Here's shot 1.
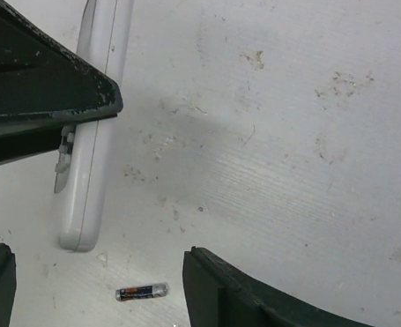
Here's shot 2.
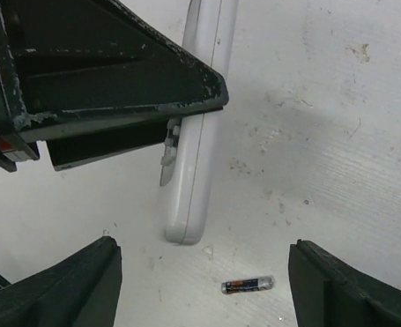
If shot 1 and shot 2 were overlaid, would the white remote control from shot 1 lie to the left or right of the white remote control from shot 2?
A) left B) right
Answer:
A) left
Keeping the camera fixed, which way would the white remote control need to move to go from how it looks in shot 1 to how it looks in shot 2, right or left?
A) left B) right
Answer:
B) right
